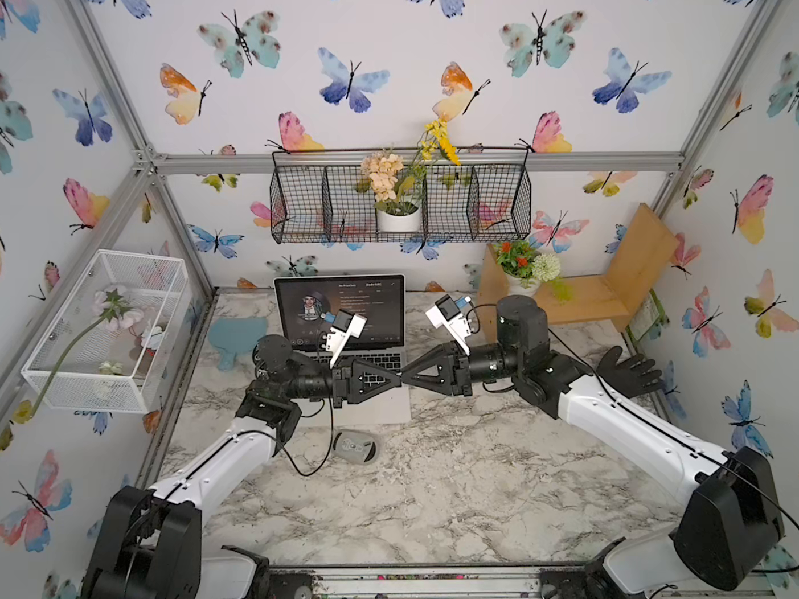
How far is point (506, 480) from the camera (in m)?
0.893
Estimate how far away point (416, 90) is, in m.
0.868
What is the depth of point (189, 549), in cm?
42.7
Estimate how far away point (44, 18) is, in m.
0.692
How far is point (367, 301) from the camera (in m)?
1.022
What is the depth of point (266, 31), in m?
0.784
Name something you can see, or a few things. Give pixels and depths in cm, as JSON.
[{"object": "white pot with beige flowers", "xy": [397, 202], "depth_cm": 91.0}, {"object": "yellow artificial flower", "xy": [436, 131], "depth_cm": 82.7}, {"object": "green and white leaflet", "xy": [650, 311], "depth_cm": 112.0}, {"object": "green artificial plant with flowers", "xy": [518, 258], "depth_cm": 97.4}, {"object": "pink artificial flower with stem", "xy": [112, 306], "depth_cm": 73.4}]
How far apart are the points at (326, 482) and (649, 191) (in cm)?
100.5
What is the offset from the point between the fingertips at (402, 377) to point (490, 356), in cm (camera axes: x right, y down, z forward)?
13.2, -3.5, -2.8
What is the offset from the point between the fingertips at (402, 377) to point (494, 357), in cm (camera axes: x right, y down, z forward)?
13.7, -3.3, -2.9
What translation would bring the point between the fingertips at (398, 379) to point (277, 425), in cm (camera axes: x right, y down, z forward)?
-17.3, 5.6, -8.0
